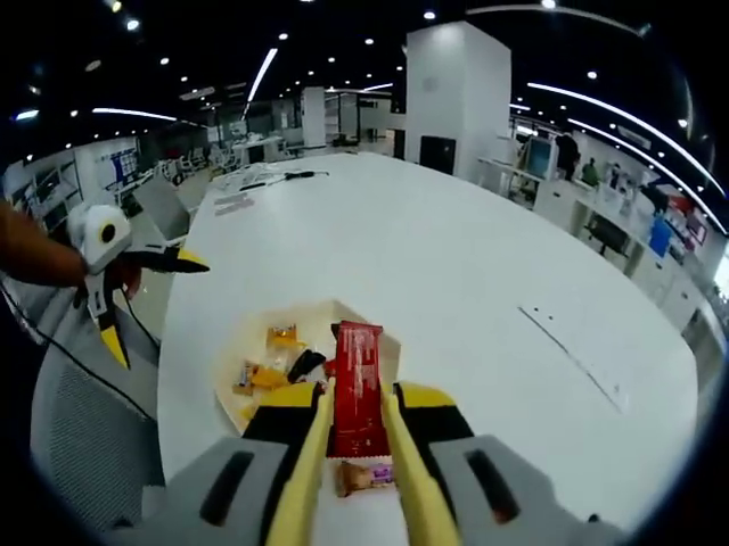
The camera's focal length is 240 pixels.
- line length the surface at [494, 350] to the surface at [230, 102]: 7.2 metres
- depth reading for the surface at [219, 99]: 4.1 metres
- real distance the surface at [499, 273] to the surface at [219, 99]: 7.2 metres
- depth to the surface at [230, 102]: 4.3 metres
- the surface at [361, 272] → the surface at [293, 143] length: 6.4 metres
